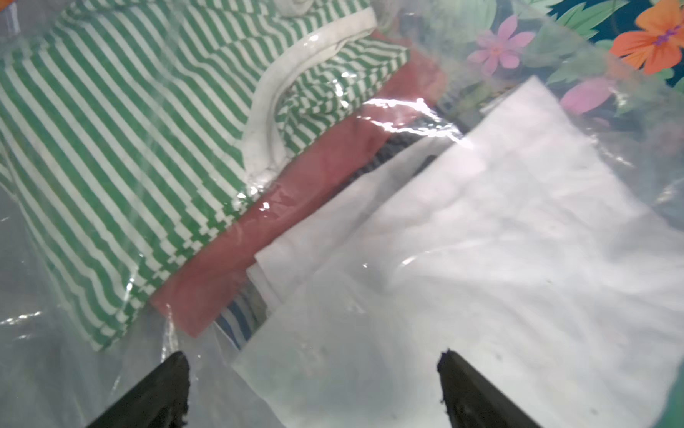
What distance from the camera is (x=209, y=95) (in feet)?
0.472

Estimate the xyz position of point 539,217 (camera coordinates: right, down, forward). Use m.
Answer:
(0.109, 0.002, 0.152)

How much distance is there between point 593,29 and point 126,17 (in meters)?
0.419

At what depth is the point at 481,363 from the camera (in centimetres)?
14.2

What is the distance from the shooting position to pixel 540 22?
29.2cm

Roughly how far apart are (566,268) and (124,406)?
0.197 m

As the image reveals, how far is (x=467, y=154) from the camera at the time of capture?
0.516 feet

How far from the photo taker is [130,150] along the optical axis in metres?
0.134

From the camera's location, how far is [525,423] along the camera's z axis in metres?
0.067

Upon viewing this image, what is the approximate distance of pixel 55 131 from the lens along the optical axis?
12.6 cm

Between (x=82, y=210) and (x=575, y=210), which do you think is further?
(x=575, y=210)

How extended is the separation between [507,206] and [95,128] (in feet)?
0.765

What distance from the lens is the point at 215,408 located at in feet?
0.460

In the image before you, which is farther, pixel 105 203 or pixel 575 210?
pixel 575 210

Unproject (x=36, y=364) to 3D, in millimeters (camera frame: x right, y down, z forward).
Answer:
(-163, 76, 123)

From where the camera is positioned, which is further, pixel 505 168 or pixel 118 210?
pixel 505 168

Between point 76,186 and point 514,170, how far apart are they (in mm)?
243

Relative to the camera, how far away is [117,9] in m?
0.146

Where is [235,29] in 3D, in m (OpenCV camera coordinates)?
(-0.067, -0.107, 0.156)

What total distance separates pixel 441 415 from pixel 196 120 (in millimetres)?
203

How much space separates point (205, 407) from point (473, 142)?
8.34 inches
